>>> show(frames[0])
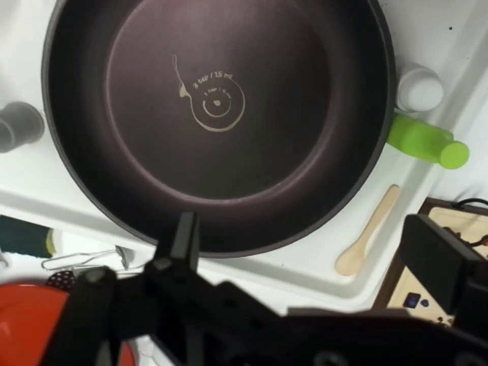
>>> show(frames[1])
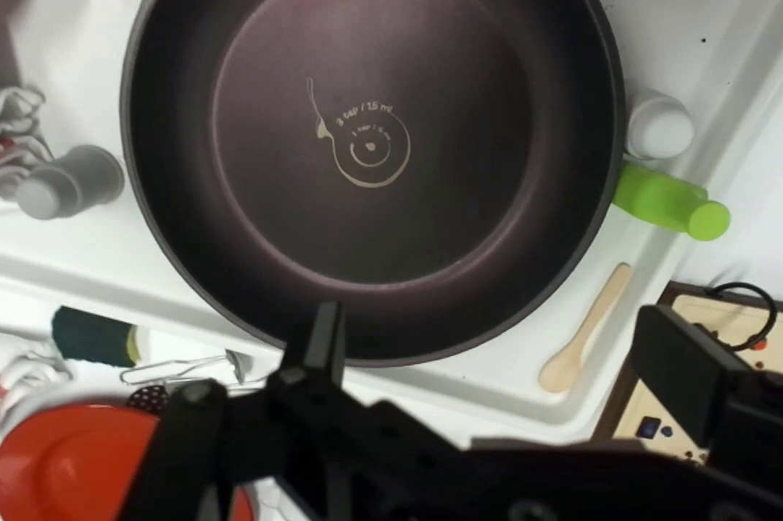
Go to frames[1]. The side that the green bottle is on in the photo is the right.
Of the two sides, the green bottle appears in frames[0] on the right.
